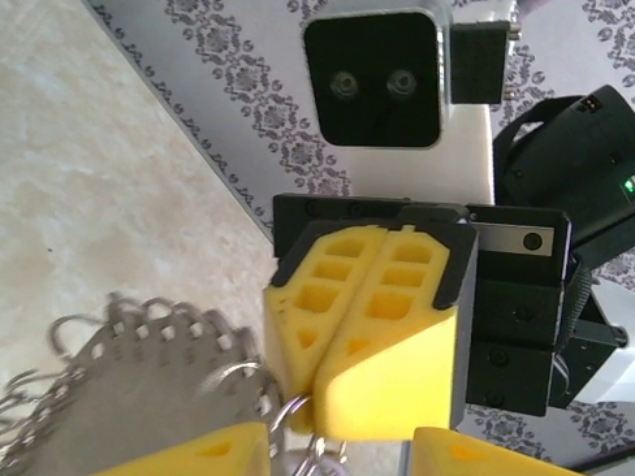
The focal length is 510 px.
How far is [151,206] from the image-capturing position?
1.695 ft

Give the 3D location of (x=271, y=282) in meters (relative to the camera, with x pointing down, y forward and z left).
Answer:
(0.012, 0.136, 0.012)

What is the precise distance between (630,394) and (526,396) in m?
0.159

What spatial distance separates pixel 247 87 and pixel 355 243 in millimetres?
584

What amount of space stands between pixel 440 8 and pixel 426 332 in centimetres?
9.1

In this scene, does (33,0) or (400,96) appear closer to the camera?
(400,96)

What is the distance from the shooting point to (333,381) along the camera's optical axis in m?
0.105

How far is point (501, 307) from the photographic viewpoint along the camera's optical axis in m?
0.166

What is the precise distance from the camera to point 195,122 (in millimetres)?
725

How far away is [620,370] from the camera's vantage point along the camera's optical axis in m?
0.265

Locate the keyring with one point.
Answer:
(277, 425)

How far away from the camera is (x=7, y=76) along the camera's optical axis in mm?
455

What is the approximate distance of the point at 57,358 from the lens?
1.169 feet

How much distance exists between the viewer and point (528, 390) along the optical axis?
16.4cm

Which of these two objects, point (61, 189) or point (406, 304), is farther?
point (61, 189)

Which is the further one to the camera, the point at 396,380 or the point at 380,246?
the point at 380,246

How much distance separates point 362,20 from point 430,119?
3.5 centimetres

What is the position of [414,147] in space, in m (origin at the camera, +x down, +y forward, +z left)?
(-0.029, 0.165, -0.031)
